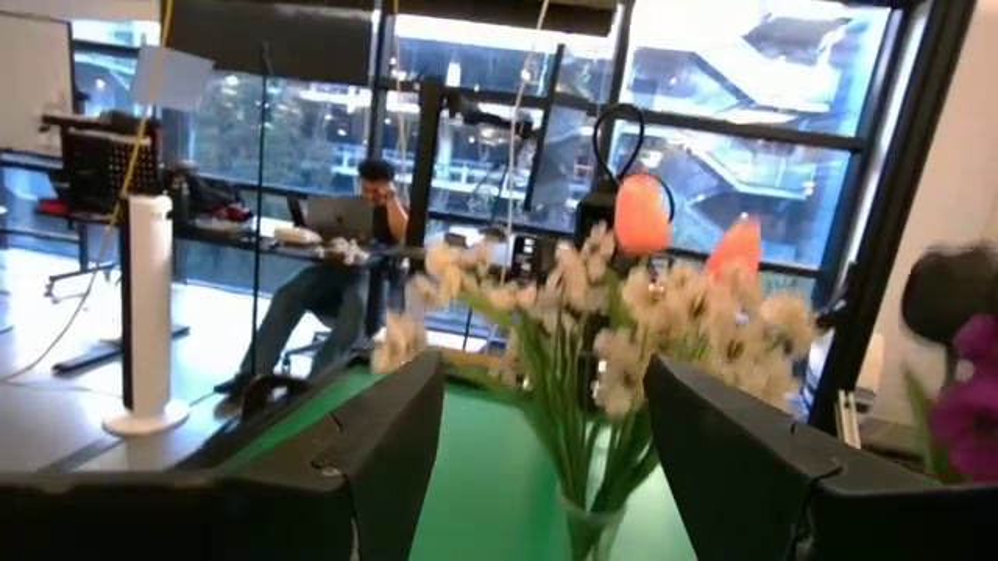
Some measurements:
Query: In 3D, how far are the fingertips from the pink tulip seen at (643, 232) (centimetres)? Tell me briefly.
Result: The pink tulip seen at (643, 232) lies roughly 22.8 cm from the fingertips.
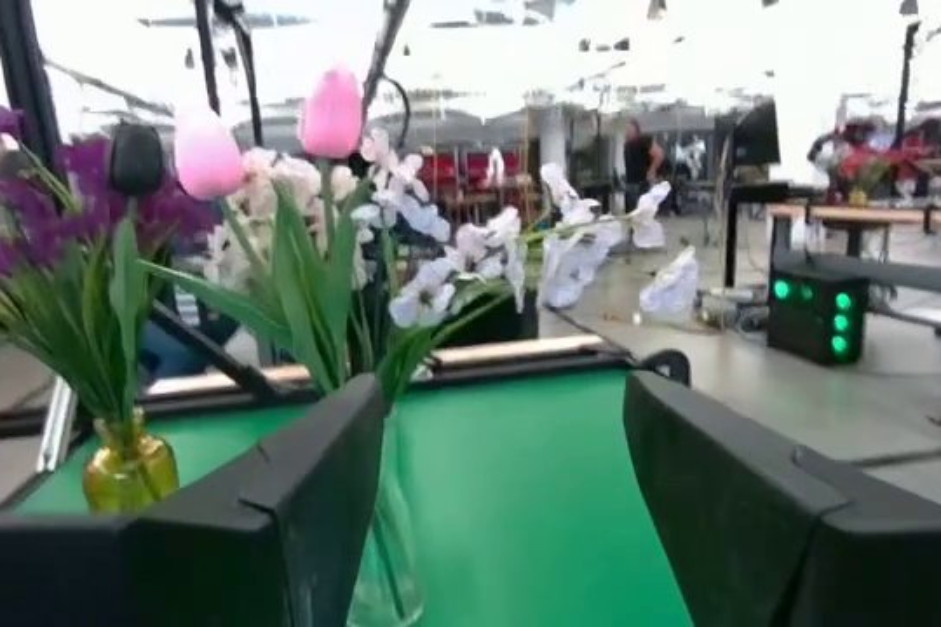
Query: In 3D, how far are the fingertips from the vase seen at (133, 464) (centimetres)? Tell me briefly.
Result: The vase seen at (133, 464) lies roughly 42.1 cm from the fingertips.
